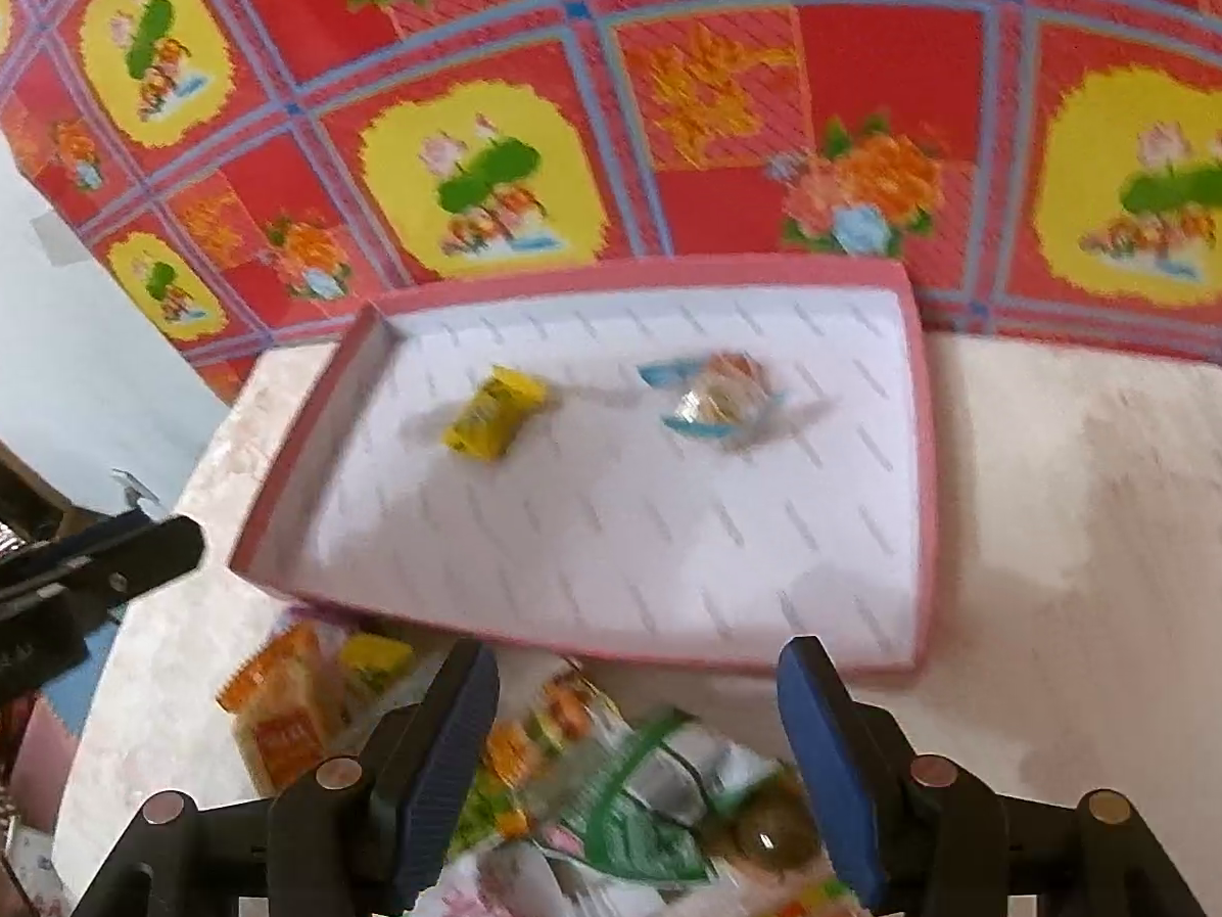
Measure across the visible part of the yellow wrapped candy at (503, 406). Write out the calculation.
Actual size ≈ 4.8 cm
Edges: (459, 454), (532, 375)
Apparent size = √((532 − 459)² + (454 − 375)²) = 108 px
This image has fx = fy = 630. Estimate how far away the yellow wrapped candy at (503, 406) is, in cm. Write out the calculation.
Distance from the camera = focal length × actual size / apparent size = 630 × 4.8 / 108 = 28.0 cm
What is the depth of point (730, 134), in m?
0.210
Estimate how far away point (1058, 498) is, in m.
0.199
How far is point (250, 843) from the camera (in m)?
0.060
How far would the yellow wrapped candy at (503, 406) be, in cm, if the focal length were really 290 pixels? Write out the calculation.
Distance from the camera = focal length × actual size / apparent size = 290 × 4.8 / 108 = 12.9 cm
